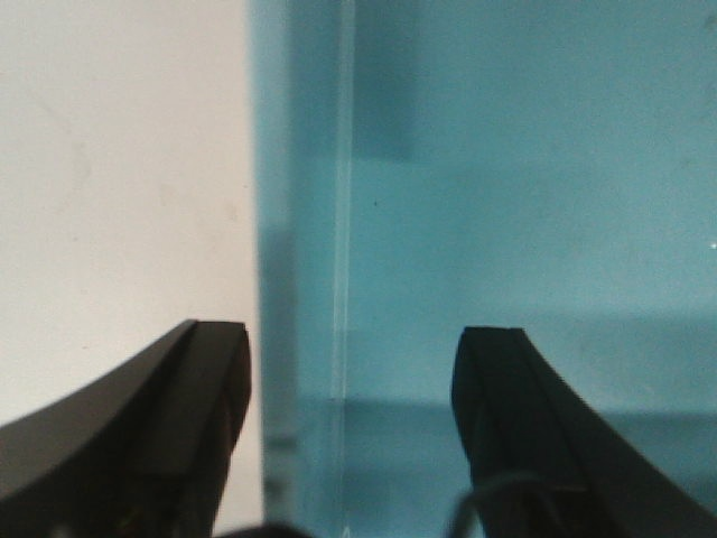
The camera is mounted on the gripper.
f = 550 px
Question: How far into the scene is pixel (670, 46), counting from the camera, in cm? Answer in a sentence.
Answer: From where the picture was taken, pixel (670, 46) is about 16.0 cm away.

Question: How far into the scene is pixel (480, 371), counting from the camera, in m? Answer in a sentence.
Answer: The range from the camera to pixel (480, 371) is 0.099 m.

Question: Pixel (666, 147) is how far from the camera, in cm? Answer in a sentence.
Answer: Pixel (666, 147) sits 17.0 cm from the camera.

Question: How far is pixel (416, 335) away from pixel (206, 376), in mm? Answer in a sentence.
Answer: The 3D distance between pixel (416, 335) and pixel (206, 376) comes to 109 mm.

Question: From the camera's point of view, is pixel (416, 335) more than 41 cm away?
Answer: no

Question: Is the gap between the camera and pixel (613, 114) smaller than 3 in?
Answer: no

